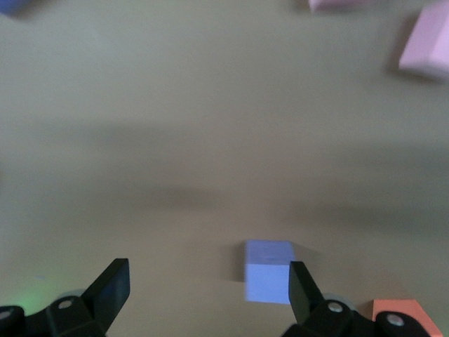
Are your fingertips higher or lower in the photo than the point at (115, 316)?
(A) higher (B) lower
A

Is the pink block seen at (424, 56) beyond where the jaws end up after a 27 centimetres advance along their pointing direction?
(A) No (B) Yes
A

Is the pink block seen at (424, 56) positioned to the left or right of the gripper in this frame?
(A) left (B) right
B

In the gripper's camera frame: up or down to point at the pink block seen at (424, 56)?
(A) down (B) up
B

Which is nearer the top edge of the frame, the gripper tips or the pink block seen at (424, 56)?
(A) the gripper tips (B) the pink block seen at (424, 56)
B

